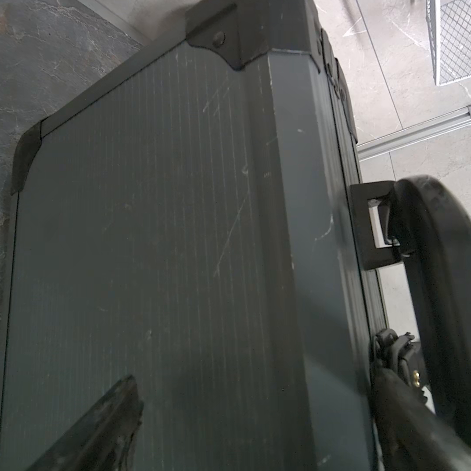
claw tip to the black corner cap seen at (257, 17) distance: 13.0 centimetres
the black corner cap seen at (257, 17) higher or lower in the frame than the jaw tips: higher
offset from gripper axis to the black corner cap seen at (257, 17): right: 0.1 centimetres / up: 10.5 centimetres
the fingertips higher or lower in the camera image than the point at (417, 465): higher
